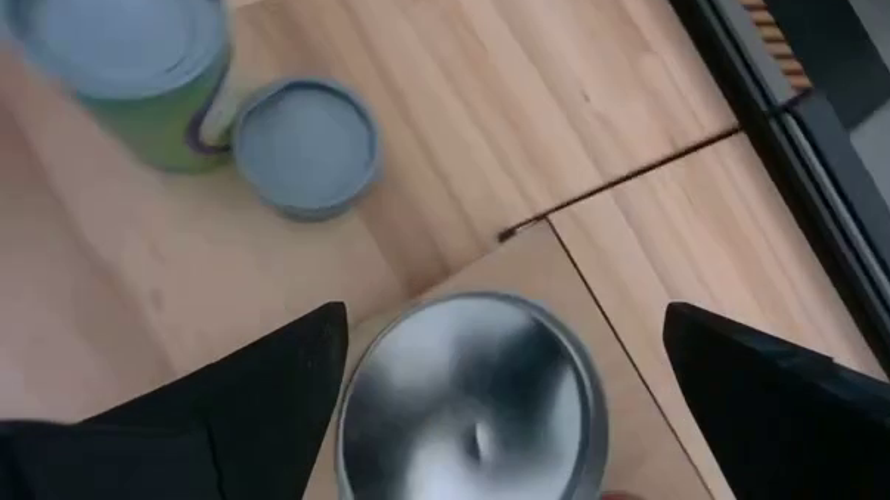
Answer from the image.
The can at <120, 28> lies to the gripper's left.
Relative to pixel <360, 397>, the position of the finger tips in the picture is higher.
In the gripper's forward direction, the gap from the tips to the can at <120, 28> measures 0.085 meters.
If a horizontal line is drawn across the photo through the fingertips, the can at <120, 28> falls above it.
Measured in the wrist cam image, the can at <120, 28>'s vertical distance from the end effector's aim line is 0.066 meters up.
